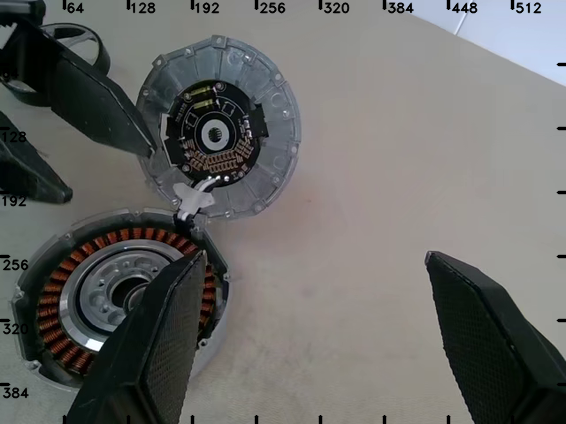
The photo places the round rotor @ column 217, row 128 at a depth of 6.6 inches.
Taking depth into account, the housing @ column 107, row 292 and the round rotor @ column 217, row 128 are 3.5 inches apart.
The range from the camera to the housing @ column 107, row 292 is 5.8 inches.
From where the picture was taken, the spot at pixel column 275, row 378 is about 6.1 inches away.
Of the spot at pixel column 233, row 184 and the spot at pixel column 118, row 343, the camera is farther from the spot at pixel column 233, row 184.
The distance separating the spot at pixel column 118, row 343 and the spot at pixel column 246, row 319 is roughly 4.4 inches.
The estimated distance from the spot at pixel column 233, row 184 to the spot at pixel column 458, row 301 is 4.4 inches.
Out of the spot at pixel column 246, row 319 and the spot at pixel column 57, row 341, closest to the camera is the spot at pixel column 57, row 341.
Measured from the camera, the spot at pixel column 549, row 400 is 2.4 inches away.
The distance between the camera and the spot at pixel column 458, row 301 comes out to 3.3 inches.
